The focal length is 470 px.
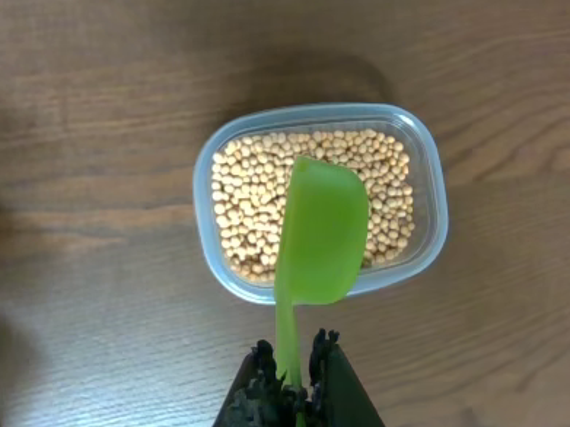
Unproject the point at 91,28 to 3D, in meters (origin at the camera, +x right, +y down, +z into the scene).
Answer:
(-0.142, -0.135, 0.346)

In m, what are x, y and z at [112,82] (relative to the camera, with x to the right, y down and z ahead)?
(-0.126, -0.096, 0.346)

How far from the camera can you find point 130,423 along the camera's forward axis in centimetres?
33.0

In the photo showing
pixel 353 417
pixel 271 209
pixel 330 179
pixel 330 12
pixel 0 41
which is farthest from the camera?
pixel 330 12

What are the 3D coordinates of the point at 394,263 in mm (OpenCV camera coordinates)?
(71, 32, 309)

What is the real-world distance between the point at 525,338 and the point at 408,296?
0.113 meters

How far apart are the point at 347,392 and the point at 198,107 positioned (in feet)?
1.027

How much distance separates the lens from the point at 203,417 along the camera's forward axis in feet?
1.117

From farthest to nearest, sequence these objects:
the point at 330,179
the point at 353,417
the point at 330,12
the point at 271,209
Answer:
the point at 330,12, the point at 271,209, the point at 330,179, the point at 353,417

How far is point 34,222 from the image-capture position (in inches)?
12.89

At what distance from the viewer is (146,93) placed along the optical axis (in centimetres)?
35.0

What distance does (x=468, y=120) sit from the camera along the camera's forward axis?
0.404 meters

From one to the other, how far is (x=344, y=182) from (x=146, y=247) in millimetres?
246

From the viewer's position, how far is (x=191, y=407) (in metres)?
0.339

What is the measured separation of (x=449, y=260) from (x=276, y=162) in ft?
0.588

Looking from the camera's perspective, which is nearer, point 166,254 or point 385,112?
point 385,112

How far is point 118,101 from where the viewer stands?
34.6 cm

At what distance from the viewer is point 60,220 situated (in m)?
0.331

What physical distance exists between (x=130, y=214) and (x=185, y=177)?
4.8cm

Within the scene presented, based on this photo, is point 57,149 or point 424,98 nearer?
point 57,149

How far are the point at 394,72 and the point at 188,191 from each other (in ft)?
0.639

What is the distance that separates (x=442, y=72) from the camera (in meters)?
0.402

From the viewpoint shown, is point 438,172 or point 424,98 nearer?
point 438,172
